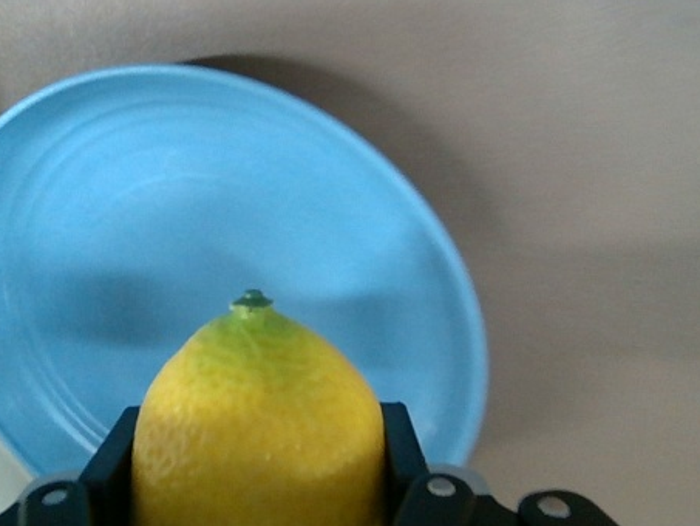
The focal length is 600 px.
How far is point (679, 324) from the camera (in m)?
0.194
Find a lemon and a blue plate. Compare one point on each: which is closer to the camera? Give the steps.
Lemon: at (258, 438), depth ~ 12.6 cm
Blue plate: at (118, 208), depth ~ 21.6 cm
Comparison: 12.6 < 21.6
Answer: lemon
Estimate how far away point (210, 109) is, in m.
0.186
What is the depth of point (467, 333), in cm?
18.4
